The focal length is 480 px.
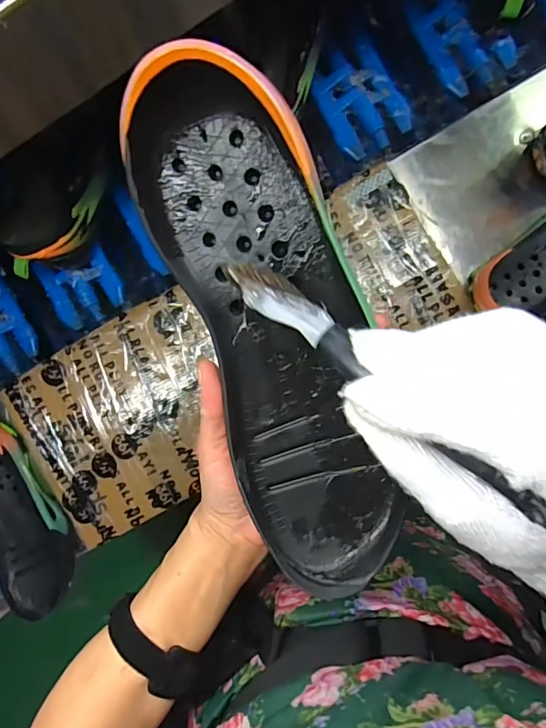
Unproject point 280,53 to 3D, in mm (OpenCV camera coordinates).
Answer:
(6, -318, 519)

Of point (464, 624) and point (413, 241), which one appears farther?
point (413, 241)

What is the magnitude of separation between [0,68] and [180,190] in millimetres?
491

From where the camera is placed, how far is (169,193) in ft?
0.80

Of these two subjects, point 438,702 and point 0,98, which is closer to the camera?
point 438,702

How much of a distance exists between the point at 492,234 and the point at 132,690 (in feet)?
1.89

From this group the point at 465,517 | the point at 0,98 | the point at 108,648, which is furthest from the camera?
the point at 0,98

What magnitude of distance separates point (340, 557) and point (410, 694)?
0.08 metres

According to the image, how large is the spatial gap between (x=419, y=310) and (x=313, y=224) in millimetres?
373

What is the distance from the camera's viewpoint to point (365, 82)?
61.8 cm

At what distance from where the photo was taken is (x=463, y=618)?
333 mm

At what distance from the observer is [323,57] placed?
2.012 feet

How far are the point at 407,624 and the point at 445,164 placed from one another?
50.8cm

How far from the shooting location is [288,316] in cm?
21.3

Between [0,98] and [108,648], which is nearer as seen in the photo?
[108,648]

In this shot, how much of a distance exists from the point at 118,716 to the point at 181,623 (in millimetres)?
70

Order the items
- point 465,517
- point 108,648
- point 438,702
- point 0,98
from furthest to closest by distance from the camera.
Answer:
1. point 0,98
2. point 108,648
3. point 438,702
4. point 465,517

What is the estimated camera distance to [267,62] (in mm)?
517

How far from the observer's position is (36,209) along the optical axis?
510 mm

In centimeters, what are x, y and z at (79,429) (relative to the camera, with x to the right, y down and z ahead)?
(-25.2, 8.6, 60.5)

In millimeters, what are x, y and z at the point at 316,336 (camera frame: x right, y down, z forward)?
(19, -11, 211)

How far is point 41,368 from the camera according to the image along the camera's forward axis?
60.3cm

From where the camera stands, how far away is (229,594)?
1.025 feet
